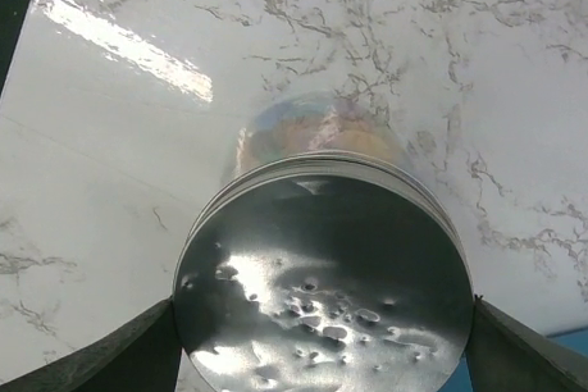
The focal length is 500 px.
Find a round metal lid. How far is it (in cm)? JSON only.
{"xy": [323, 292], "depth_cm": 13.4}
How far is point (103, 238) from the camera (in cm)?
24.2
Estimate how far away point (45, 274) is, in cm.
24.9
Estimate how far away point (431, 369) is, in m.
0.143
